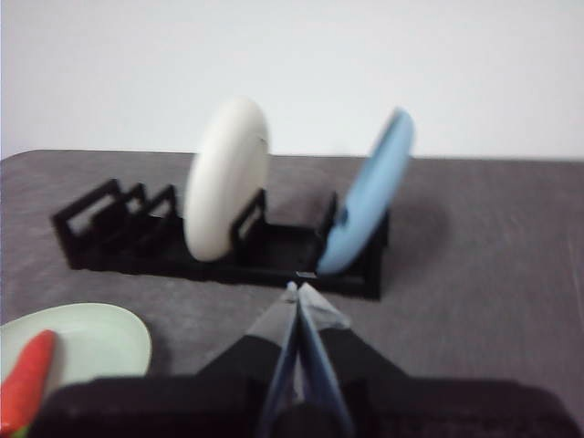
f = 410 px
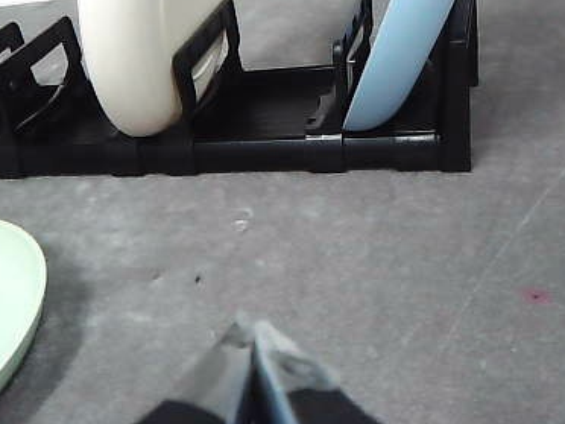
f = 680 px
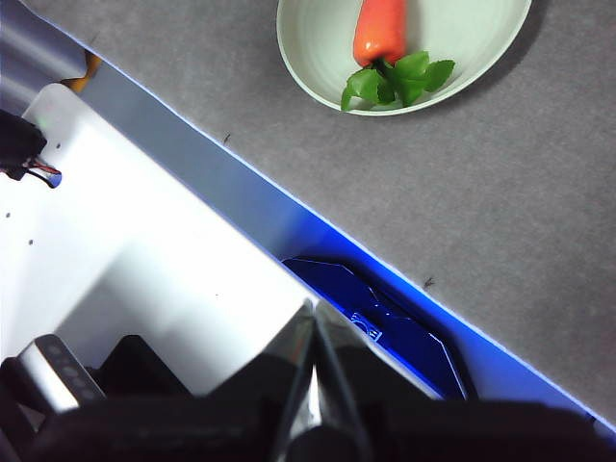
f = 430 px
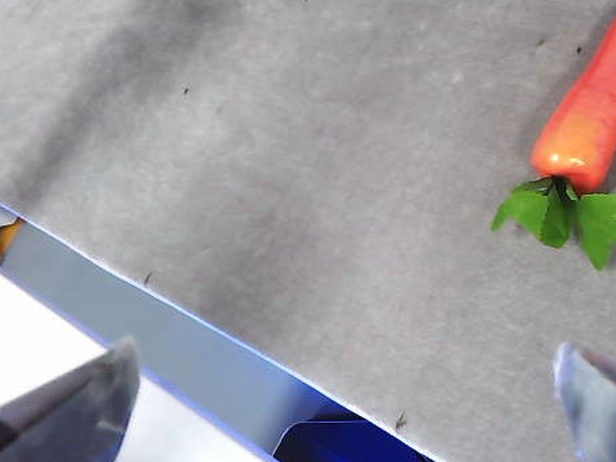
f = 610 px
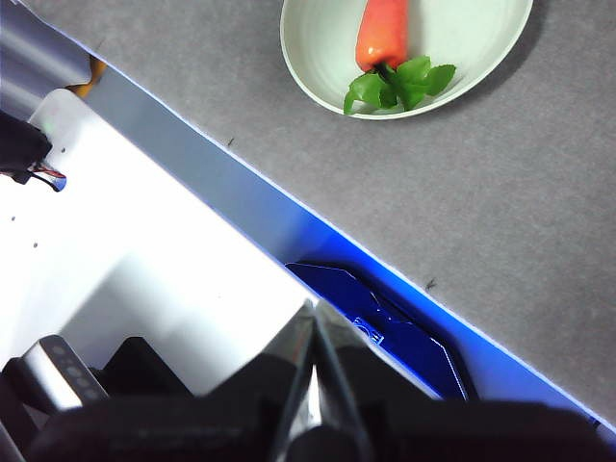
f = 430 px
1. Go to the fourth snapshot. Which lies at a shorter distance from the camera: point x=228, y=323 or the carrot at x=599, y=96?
The carrot at x=599, y=96
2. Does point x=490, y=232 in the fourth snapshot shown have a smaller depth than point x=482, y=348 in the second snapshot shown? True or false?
False
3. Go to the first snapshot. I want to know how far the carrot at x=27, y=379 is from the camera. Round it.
13 inches
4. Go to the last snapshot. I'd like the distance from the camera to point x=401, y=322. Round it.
37 inches
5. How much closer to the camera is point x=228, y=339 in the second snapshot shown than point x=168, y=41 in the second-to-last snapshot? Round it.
16 inches
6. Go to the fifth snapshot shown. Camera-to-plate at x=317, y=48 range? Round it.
15 inches
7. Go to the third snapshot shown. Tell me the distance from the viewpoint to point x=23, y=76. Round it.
52 inches
